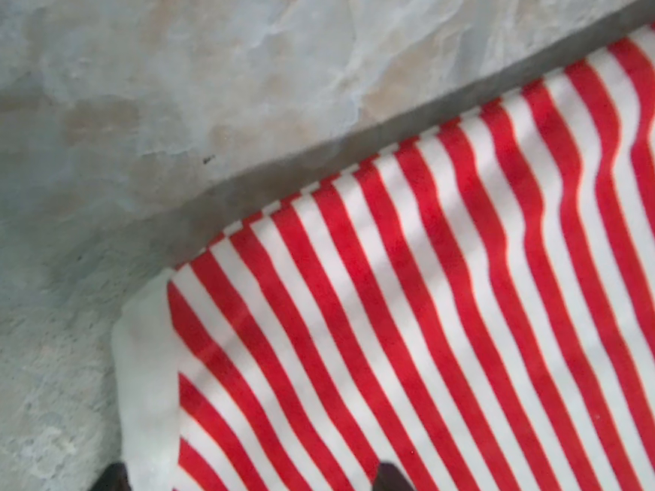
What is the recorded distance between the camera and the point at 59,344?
0.378 ft

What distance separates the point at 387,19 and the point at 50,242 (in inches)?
3.41

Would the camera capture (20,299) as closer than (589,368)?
Yes

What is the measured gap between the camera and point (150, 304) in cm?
11.6

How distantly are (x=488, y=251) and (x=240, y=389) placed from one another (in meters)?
0.066

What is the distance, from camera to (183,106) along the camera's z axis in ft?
0.337

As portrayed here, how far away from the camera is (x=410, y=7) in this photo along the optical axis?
0.105 metres

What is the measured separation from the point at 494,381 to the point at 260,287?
0.064 m

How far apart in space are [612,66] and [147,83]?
0.323 ft

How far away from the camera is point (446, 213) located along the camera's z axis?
0.394ft

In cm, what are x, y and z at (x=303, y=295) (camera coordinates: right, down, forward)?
(-0.7, 1.1, 12.0)

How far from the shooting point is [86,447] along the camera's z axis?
0.414 feet

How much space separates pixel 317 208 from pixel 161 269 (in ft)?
0.126

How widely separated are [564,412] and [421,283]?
0.180 feet

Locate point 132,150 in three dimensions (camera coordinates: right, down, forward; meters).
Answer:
(-0.043, -0.019, 0.104)

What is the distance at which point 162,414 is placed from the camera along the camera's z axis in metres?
0.125

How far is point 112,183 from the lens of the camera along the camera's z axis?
4.14 inches

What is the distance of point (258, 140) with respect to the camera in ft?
0.356

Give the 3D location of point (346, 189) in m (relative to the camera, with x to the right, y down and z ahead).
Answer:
(0.003, -0.012, 0.113)

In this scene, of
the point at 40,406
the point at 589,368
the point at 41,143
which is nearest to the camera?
the point at 41,143

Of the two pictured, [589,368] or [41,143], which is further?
[589,368]

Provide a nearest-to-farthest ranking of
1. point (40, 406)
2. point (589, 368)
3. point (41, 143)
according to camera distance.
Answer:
point (41, 143), point (40, 406), point (589, 368)
